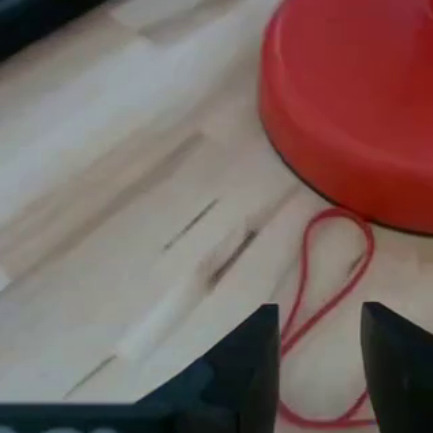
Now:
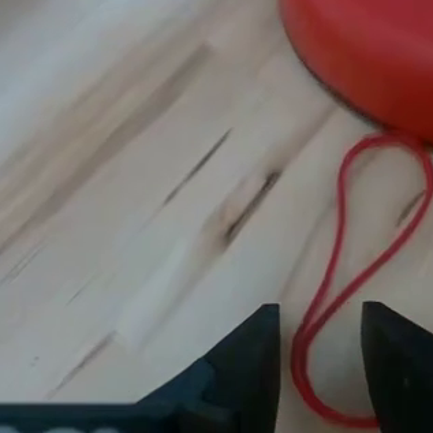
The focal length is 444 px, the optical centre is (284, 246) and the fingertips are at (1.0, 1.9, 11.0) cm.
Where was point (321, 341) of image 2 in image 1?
[288, 361]
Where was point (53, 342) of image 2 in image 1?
[63, 358]
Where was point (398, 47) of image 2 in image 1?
[347, 150]
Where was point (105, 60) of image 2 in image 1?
[116, 136]
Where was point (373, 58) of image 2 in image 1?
[329, 156]
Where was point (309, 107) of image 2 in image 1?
[279, 185]
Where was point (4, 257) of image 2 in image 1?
[18, 288]
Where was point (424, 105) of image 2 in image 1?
[365, 191]
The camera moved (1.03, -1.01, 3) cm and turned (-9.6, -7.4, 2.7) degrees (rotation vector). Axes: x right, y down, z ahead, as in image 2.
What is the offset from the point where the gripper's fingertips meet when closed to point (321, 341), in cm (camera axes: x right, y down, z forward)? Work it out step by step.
Same point in image 1: (288, 361)
Lens distortion: small
Corrected for the turn = (288, 361) rotated by (9.6, 7.4, -2.7) degrees = (349, 283)
Shift in y = 283 - 341 = -58 px
Pixels from centre = 283 - 246 = 37 px
Depth = (focal length · move down - pixels from centre · move ahead) / shift = (444 · (-1.01) - 37 · 3) / (-58) = (-448.44 - 111) / (-58) = -559.44 / (-58) = 9.6 cm
Right of the camera = (x - centre x) · depth / focal length = (321 - 284) · 9.6 / 444 = 0.8 cm
Down from the camera = (y - centre y) · depth / focal length = (341 - 246) · 9.6 / 444 = 2.1 cm
Offset = (right, down, depth) - fingertips = (0.8, 2.1, 9.6) - (1.0, 1.9, 11.0) = (-0.2, 0.2, -1.4) cm
Between the fingers? yes
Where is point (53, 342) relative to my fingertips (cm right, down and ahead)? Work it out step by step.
Same point in image 1: (63, 358)
Lens distortion: small
Corrected for the turn = (63, 358) rotated by (9.6, 7.4, -2.7) degrees = (139, 286)
Shift in x = 139 - 53 = 86 px
Pixels from centre = 139 - 284 = -145 px
Depth = (focal length · move right - pixels from centre · move ahead) / shift = (444 · 1.03 - (-145) · 3) / 86 = (457.32 - (-435)) / 86 = 892.32 / 86 = 10.4 cm
Right of the camera = (x - centre x) · depth / focal length = (53 - 284) · 10.4 / 444 = -5.4 cm
Down from the camera = (y - centre y) · depth / focal length = (342 - 246) · 10.4 / 444 = 2.2 cm
Offset = (right, down, depth) - fingertips = (-5.4, 2.2, 10.4) - (1.0, 1.9, 11.0) = (-6.4, 0.3, -0.6) cm
Between the fingers? no
